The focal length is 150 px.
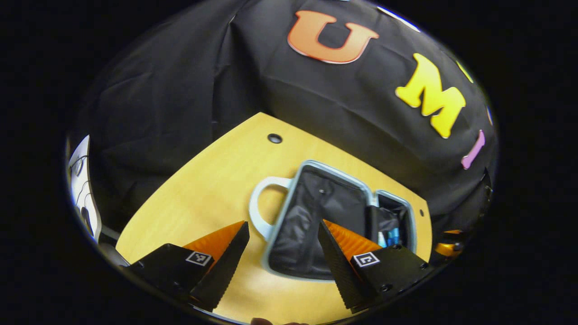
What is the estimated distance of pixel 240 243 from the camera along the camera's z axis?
109 mm

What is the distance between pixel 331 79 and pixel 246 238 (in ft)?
1.767

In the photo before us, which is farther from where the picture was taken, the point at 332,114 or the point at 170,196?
the point at 332,114

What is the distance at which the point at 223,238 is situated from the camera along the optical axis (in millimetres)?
97

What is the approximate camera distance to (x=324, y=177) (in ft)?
1.219

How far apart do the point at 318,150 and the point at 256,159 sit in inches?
9.58

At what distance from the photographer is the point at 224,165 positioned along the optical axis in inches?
13.80

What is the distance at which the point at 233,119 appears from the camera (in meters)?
0.586

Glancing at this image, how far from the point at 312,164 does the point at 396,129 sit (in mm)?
399

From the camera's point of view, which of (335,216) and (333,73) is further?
(333,73)

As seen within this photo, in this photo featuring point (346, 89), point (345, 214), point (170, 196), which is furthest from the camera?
point (346, 89)

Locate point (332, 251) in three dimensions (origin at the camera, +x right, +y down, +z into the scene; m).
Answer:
(0.035, 0.079, 0.090)

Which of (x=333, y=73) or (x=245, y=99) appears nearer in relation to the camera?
(x=333, y=73)

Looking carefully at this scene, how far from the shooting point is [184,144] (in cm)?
47.6

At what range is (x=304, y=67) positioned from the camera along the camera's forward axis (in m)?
0.393

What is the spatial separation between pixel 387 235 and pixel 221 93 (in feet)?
2.861

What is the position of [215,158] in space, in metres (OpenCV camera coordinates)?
(-0.198, -0.016, 0.354)

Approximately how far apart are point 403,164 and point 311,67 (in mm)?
603

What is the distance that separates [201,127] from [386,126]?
0.737 metres

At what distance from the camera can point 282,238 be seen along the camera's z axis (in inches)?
8.96

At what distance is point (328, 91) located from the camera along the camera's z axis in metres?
0.434

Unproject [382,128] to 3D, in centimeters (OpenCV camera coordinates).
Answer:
(36.1, -15.4, 45.3)

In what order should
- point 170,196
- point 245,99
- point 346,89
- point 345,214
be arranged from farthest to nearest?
point 245,99 > point 346,89 > point 345,214 > point 170,196
